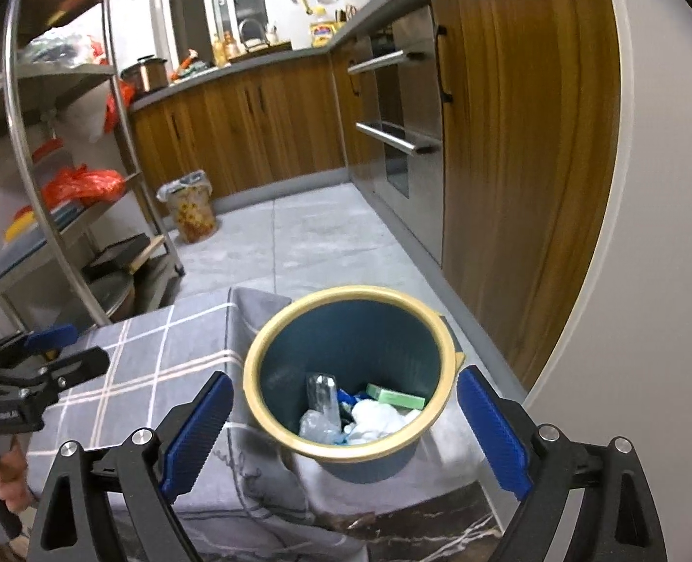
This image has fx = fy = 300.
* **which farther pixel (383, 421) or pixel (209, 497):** pixel (383, 421)
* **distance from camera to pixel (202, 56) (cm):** 148.9
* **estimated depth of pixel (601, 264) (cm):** 14.6
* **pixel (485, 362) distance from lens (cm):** 58.4
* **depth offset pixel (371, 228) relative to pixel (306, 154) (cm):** -33.2
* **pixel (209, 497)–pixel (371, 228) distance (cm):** 105.6
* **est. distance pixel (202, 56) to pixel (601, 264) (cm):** 239.1
